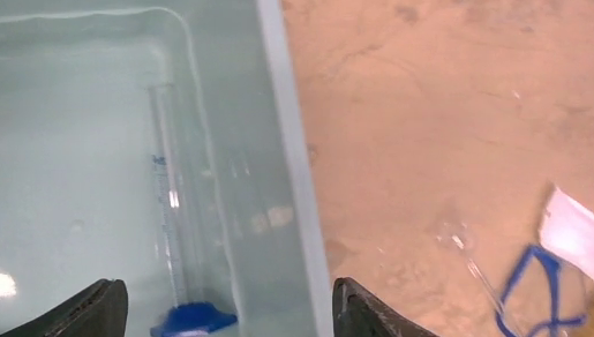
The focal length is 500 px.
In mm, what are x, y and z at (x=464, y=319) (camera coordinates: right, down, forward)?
(148, 134, 446)

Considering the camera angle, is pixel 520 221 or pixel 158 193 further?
pixel 520 221

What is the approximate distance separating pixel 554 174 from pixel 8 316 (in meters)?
0.49

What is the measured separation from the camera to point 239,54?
9.89 inches

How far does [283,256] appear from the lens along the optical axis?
0.800 feet

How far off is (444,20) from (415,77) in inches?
2.48

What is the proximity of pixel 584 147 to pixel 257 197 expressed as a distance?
407mm

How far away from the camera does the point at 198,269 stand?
34.4 cm

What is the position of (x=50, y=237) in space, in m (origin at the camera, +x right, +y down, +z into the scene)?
(-0.163, 0.045, 0.310)

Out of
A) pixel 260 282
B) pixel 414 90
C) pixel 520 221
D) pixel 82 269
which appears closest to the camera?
pixel 260 282

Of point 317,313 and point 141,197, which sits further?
point 141,197

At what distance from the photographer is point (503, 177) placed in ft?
1.56

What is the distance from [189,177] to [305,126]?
0.10 meters

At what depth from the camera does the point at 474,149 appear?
465 mm

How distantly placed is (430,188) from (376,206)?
5.7cm

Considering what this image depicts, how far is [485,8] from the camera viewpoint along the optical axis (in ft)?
1.58

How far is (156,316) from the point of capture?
0.33 metres

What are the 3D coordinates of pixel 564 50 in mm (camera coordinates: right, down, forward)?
(263, -116, 522)

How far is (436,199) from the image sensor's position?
0.44 metres

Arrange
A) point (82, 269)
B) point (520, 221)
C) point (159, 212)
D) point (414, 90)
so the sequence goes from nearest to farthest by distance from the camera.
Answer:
point (82, 269), point (159, 212), point (414, 90), point (520, 221)

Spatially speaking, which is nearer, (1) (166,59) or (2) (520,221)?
(1) (166,59)

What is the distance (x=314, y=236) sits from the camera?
23.2cm

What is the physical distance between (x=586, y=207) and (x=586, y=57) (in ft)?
0.50
